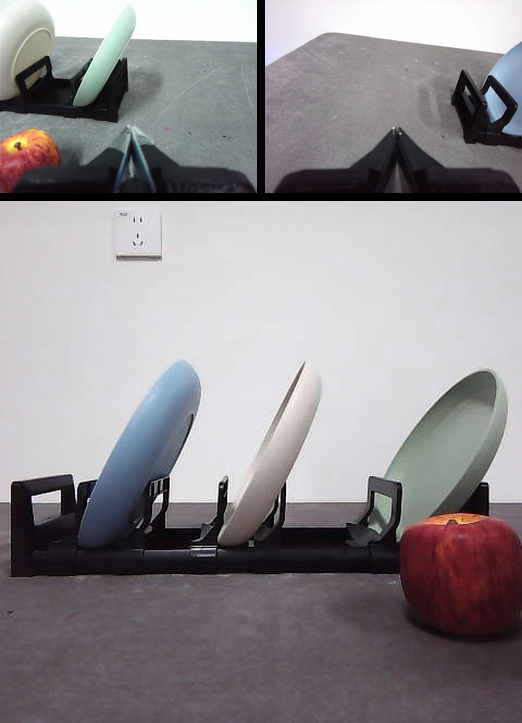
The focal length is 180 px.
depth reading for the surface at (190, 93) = 40.1 cm.
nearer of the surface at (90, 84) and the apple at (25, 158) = The apple at (25, 158).
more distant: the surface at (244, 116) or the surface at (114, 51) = The surface at (244, 116).
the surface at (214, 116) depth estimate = 33.2 cm.
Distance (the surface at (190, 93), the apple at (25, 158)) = 32.9 cm.
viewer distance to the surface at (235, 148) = 27.0 cm.
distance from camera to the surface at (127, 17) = 25.9 cm.
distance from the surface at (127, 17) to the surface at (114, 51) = 5.8 cm.
